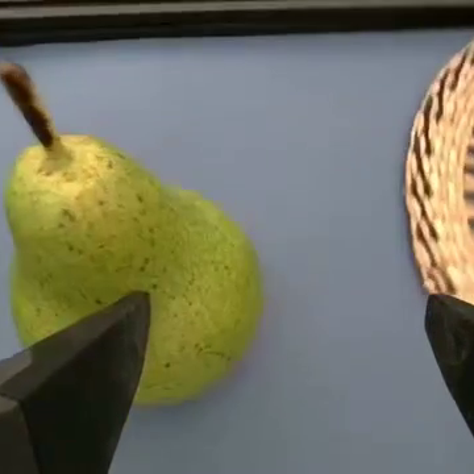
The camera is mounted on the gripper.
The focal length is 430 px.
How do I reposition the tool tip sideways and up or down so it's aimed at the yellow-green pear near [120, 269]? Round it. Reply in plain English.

You'd go 0.04 meters to the left and 0.01 meters up.

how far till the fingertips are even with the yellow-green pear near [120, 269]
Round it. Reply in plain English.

0.01 meters more.

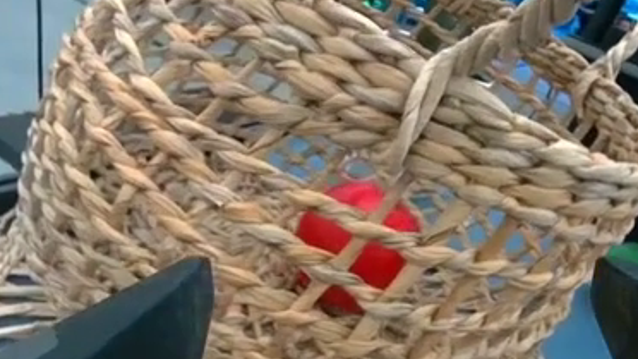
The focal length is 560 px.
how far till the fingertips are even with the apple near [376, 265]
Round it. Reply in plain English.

0.08 meters more.

